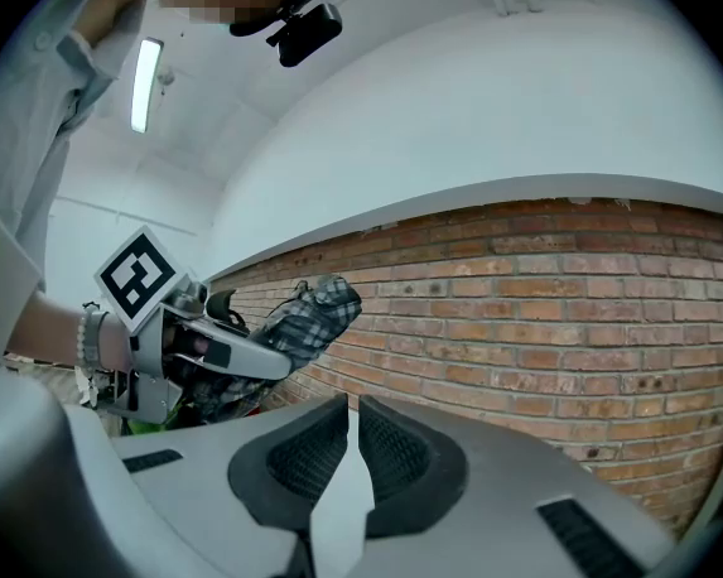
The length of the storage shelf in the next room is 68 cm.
depth from camera for the spot at pixel (234,202)
Answer:
191.4cm.
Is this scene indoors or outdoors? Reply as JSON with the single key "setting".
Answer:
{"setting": "indoors"}
How far is it from the spot at pixel (313,314) over to the spot at pixel (278,273)?
Answer:
114.6cm.
Tell me how far it is between the spot at pixel (254,193) and the spot at pixel (506,215).
Answer:
179.5cm.
What is the depth value of the spot at pixel (313,314)?
Answer:
18.9cm.
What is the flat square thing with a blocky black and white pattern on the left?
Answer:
It is a printed fiducial marker, the kind used for tracking.
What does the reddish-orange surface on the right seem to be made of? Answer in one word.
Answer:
Brick
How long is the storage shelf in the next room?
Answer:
The storage shelf in the next room is 68 cm long.
